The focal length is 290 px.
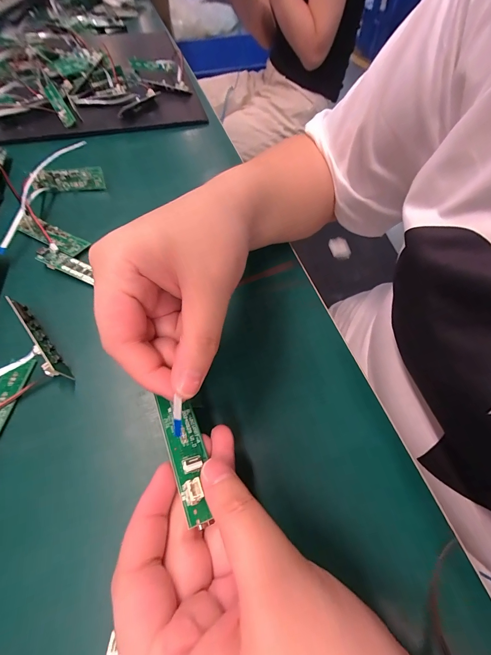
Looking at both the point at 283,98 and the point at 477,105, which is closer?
the point at 477,105

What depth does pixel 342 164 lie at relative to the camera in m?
0.26

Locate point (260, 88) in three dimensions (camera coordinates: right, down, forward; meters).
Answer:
(0.043, -0.684, 0.818)

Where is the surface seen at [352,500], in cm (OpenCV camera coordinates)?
(6.5, 10.5, 17.4)

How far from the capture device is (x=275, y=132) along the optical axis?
0.80 metres

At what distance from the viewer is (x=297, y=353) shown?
227 mm

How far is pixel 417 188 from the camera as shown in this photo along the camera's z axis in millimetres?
194

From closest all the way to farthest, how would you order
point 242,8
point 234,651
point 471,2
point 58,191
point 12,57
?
point 234,651 < point 471,2 < point 58,191 < point 12,57 < point 242,8

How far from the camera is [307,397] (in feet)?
0.70

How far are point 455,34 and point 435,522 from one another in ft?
0.92

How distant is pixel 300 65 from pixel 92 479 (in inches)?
39.01

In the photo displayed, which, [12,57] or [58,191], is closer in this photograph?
[58,191]

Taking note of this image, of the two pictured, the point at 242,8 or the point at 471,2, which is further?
the point at 242,8

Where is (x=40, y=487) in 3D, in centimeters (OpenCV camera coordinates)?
(-12.3, 9.6, 17.2)

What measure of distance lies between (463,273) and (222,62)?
140.9 centimetres

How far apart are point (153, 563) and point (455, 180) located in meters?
0.25

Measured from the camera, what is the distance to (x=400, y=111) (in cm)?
20.3

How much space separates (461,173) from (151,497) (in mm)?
242

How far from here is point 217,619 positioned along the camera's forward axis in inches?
3.67

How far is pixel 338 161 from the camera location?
262mm

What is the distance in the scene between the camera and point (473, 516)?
0.611 ft

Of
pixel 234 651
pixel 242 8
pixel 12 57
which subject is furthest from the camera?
pixel 242 8

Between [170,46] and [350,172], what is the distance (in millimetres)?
790
